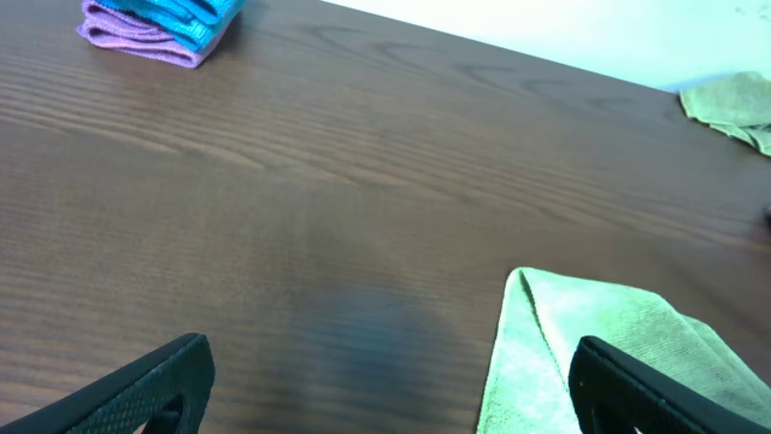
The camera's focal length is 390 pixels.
if the hand moves 70 millimetres straight ahead, does it still fall short of the cloth at (x=560, y=308) yes
Left or right of the claw is the cloth at (x=560, y=308)? right
